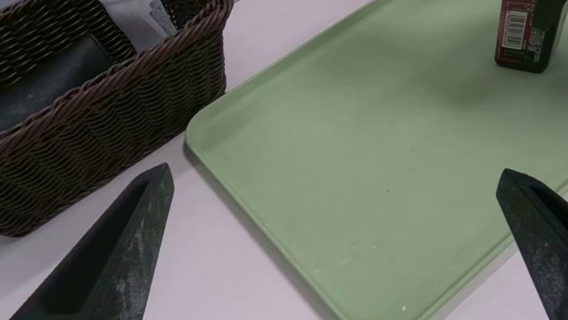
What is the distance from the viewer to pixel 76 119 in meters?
0.324

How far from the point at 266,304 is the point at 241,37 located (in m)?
0.328

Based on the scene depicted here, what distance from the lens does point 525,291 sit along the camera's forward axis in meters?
0.243

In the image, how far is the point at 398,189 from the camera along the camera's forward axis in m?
0.311

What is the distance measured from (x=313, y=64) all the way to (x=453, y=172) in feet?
0.613

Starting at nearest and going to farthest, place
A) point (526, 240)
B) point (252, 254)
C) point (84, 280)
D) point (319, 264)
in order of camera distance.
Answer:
point (84, 280)
point (526, 240)
point (319, 264)
point (252, 254)

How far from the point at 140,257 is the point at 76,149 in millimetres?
285

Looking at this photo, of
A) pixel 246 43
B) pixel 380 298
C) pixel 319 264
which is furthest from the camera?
pixel 246 43

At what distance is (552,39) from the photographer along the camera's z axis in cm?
32.6

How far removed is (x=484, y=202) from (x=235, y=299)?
18.0cm

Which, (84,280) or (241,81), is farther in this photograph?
(241,81)

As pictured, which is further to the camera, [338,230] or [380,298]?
[338,230]

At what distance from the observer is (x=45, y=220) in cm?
38.1

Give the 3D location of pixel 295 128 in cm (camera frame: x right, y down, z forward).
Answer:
(1.0, -2.6, 37.9)

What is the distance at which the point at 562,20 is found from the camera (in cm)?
33.6

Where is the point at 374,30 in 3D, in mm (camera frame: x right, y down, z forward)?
(92, -129, 446)

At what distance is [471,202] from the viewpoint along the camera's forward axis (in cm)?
28.9

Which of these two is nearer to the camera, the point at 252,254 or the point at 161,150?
the point at 252,254

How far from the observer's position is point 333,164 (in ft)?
1.124

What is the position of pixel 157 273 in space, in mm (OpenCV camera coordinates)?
(-93, 83, 318)

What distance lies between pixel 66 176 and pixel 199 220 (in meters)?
0.118

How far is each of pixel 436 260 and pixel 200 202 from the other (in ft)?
0.615

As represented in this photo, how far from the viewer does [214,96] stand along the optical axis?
419mm
